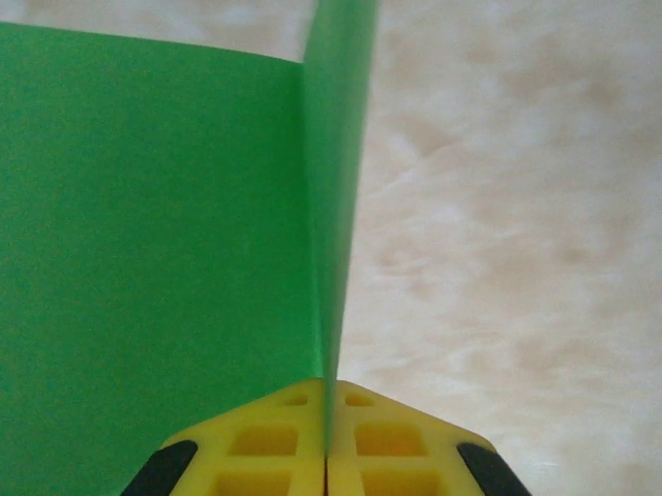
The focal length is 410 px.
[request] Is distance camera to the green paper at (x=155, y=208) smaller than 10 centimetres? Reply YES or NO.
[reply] NO
